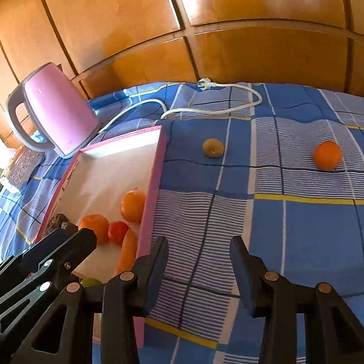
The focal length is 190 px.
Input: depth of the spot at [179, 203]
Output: 21.6 centimetres.
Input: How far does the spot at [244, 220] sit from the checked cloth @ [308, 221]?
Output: 6.8 centimetres.
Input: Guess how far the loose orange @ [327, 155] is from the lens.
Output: 16.7 centimetres.
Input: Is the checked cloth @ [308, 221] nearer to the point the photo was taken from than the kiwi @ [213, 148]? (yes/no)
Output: Yes.
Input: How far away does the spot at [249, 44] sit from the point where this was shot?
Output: 30.9 centimetres.
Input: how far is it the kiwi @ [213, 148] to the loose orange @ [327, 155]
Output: 14.8 centimetres.
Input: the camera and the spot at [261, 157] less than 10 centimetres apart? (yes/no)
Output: No.
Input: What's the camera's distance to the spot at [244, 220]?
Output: 17.9 centimetres.
